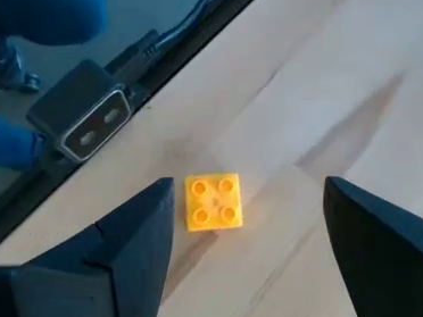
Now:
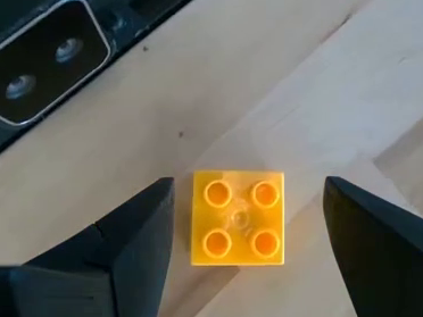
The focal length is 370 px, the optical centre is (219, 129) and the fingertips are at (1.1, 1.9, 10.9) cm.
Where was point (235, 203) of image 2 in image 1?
[210, 193]
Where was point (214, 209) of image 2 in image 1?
[198, 197]
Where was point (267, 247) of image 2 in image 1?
[230, 216]
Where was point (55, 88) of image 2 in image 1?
[102, 136]
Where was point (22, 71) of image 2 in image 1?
[89, 129]
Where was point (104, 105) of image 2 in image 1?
[127, 143]
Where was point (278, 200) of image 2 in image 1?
[234, 188]
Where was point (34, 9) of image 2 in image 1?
[98, 99]
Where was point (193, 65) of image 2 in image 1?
[179, 114]
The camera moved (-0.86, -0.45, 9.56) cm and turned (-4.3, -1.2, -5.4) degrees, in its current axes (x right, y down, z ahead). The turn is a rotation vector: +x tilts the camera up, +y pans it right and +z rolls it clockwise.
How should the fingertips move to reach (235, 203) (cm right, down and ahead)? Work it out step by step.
In image 1: (210, 193)
Lens distortion: small
With the camera's turn undone = (210, 193) rotated by (4.3, 1.2, 5.4) degrees = (213, 164)
Disparity in y = 164 - 203 = -39 px
Pixels from centre = 164 - 129 = 35 px
Depth = (focal length * move down - pixels from centre * move ahead) / disparity = (370 * (-0.45) - 35 * 9.56) / (-39) = (-166.5 - 334.6) / (-39) = -501.1 / (-39) = 12.8 cm
Right of the camera = (x - centre x) * depth / focal length = (235 - 219) * 12.8 / 370 = 0.6 cm
Down from the camera = (y - centre y) * depth / focal length = (203 - 129) * 12.8 / 370 = 2.6 cm
From the fingertips = (right, down, depth) - fingertips = (0.6, 2.6, 12.8) - (1.1, 1.9, 10.9) = (-0.5, 0.7, 1.9) cm
Between the fingers? no
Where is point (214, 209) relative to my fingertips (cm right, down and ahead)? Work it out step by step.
In image 1: (198, 197)
Lens distortion: small
With the camera's turn undone = (198, 197) rotated by (4.3, 1.2, 5.4) degrees = (201, 167)
Disparity in y = 167 - 209 = -42 px
Pixels from centre = 167 - 129 = 38 px
Depth = (focal length * move down - pixels from centre * move ahead) / disparity = (370 * (-0.45) - 38 * 9.56) / (-42) = (-166.5 - 363.28) / (-42) = -529.78 / (-42) = 12.6 cm
Right of the camera = (x - centre x) * depth / focal length = (214 - 219) * 12.6 / 370 = -0.2 cm
Down from the camera = (y - centre y) * depth / focal length = (209 - 129) * 12.6 / 370 = 2.7 cm
From the fingertips = (right, down, depth) - fingertips = (-0.2, 2.7, 12.6) - (1.1, 1.9, 10.9) = (-1.3, 0.8, 1.7) cm
Between the fingers? maybe
